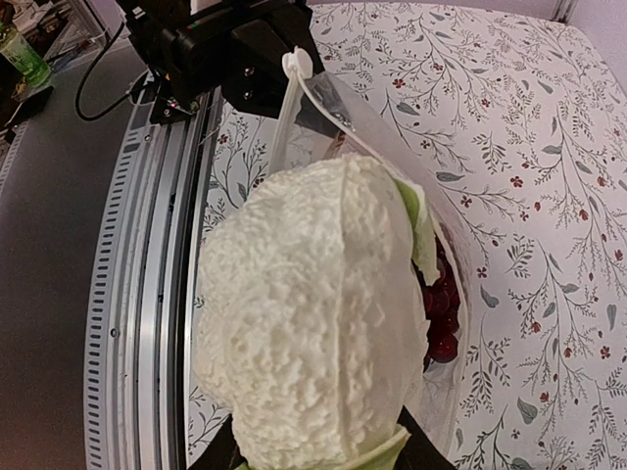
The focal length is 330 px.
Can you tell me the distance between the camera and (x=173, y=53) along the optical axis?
151 millimetres

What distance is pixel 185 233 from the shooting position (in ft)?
1.24

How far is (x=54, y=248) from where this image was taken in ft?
1.28

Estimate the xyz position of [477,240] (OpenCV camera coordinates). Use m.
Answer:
(0.177, 0.008, 0.335)

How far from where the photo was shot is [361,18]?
0.49 metres

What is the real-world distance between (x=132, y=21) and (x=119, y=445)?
1.699 ft

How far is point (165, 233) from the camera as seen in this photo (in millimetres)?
378

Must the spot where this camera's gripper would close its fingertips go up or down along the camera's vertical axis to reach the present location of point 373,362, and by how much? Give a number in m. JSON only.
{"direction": "up", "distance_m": 0.030}

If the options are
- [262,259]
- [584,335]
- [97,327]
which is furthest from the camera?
[97,327]

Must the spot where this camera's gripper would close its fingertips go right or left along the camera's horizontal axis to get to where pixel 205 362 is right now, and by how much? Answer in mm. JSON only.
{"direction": "left", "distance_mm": 26}

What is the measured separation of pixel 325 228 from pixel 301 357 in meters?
0.03

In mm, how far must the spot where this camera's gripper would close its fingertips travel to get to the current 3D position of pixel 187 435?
289

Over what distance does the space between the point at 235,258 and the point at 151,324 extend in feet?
1.09

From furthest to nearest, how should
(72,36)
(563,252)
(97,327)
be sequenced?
(72,36) → (97,327) → (563,252)

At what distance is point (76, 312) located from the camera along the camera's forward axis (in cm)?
35.0

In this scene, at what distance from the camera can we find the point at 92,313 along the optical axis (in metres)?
0.35

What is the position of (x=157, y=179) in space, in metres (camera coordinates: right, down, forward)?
(-0.211, -0.071, 0.409)

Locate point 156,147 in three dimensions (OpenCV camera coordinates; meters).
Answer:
(-0.226, -0.121, 0.428)

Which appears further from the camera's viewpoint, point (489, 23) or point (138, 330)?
point (489, 23)

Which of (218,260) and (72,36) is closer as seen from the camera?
(218,260)

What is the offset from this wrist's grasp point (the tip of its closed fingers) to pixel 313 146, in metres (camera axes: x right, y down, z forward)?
(-0.002, -0.096, 0.070)

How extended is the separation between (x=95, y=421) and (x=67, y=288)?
18.1cm

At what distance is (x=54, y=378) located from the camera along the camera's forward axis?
12.57 inches

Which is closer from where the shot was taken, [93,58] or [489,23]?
[489,23]

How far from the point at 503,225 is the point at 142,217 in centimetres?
43.6

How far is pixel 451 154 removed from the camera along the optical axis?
376 millimetres

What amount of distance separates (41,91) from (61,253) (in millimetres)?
461
